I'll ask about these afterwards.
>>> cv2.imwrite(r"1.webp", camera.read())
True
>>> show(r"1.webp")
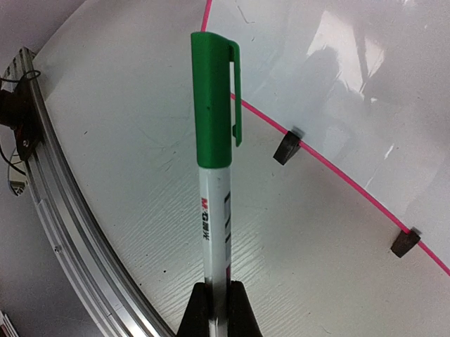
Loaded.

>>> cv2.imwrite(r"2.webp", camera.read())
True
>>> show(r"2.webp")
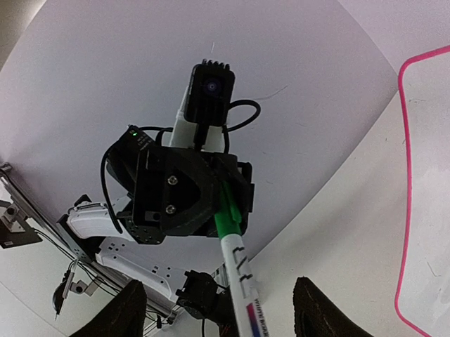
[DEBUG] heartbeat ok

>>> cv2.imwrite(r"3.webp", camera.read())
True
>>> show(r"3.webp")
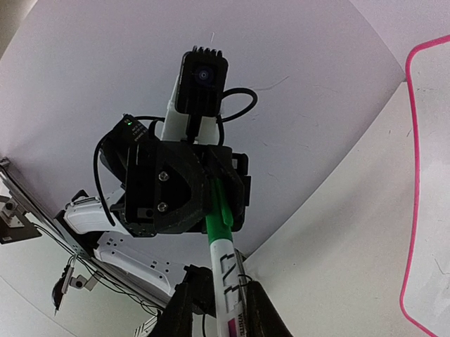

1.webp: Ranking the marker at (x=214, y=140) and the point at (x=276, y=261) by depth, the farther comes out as the point at (x=276, y=261).
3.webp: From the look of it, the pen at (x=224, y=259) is 0.093 m from the camera.
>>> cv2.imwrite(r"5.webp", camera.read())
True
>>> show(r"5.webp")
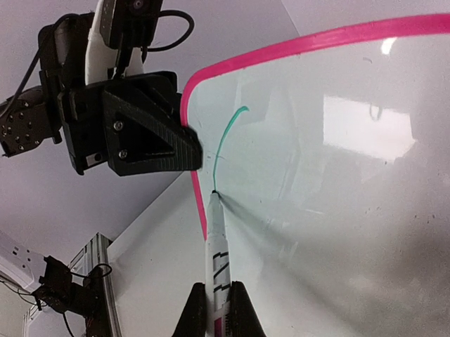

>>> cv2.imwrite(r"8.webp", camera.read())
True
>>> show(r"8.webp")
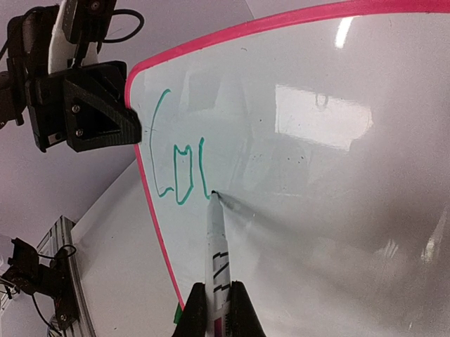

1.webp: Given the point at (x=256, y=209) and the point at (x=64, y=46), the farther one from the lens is the point at (x=64, y=46).
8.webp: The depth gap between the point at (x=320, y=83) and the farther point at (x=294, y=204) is 0.027 m.
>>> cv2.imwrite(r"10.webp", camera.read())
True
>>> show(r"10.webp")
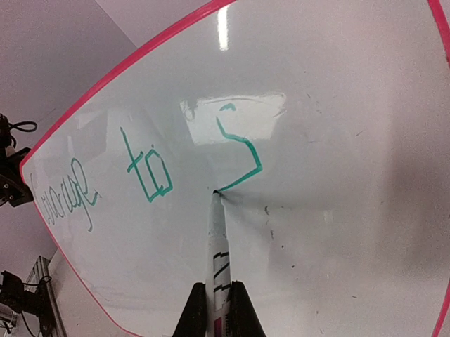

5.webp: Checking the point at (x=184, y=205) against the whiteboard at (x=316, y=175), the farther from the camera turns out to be the point at (x=184, y=205).
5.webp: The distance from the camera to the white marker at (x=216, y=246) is 0.096 m.
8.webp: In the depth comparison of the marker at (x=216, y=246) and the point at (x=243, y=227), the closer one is the marker at (x=216, y=246).
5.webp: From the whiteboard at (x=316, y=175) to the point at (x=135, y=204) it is 0.550 m.
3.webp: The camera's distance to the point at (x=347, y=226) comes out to 0.423 m.
